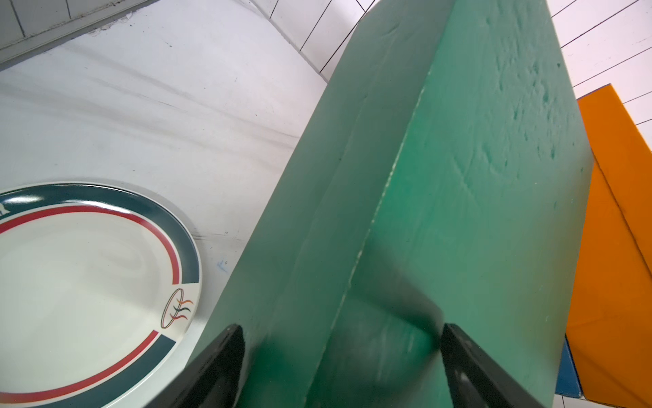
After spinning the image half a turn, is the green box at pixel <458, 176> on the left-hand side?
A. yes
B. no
A. yes
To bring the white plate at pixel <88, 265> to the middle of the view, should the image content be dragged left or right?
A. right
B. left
A. right
